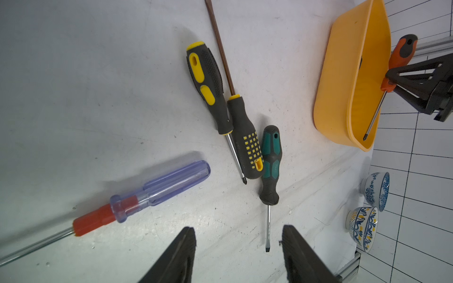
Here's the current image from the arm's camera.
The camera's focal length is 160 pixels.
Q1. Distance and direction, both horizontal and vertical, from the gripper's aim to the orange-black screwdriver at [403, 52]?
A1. Right 11.2 in; up 3.7 in

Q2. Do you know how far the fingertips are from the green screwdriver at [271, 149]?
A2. 4.7 in

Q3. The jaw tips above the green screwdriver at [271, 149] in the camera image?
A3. No

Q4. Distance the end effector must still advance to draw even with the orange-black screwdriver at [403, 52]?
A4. 9.3 in

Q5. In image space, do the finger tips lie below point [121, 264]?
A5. No

